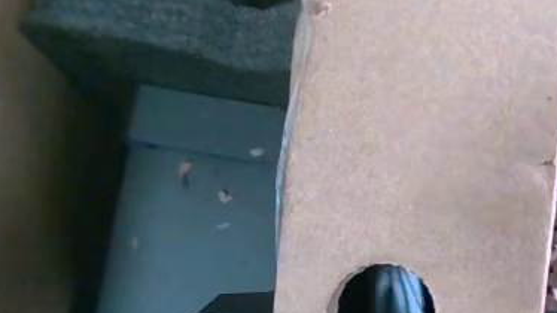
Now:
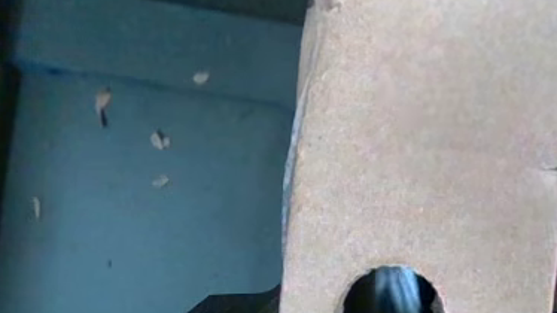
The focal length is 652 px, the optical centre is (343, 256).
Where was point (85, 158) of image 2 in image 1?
[171, 209]
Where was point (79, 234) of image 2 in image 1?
[164, 263]
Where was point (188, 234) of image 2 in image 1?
[242, 265]
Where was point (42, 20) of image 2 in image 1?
[148, 113]
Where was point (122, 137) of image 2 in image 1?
[199, 195]
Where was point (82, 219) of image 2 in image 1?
[167, 252]
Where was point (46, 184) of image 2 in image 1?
[143, 226]
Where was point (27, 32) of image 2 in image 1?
[138, 120]
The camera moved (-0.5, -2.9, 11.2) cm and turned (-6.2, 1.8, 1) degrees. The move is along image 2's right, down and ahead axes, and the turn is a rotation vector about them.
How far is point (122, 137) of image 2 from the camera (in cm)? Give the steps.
Same point in image 1: (199, 195)
Lens distortion: small
With the camera's turn undone = (199, 195) rotated by (6.2, -1.8, -1) degrees = (173, 125)
Shift in x = 173 - 122 = 51 px
Pixels from centre = 173 - 343 = -170 px
Depth = (focal length * move right - pixels from centre * move ahead) / shift = (652 * (-0.5) - (-170) * 11.2) / 51 = (-326 - (-1904)) / 51 = 1578 / 51 = 30.9 cm
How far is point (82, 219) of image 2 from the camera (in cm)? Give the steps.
Same point in image 1: (167, 252)
Lens distortion: small
With the camera's turn undone = (167, 252) rotated by (6.2, -1.8, -1) degrees = (143, 184)
Shift in x = 143 - 82 = 61 px
Pixels from centre = 143 - 343 = -200 px
Depth = (focal length * move right - pixels from centre * move ahead) / shift = (652 * (-0.5) - (-200) * 11.2) / 61 = (-326 - (-2240)) / 61 = 1914 / 61 = 31.4 cm
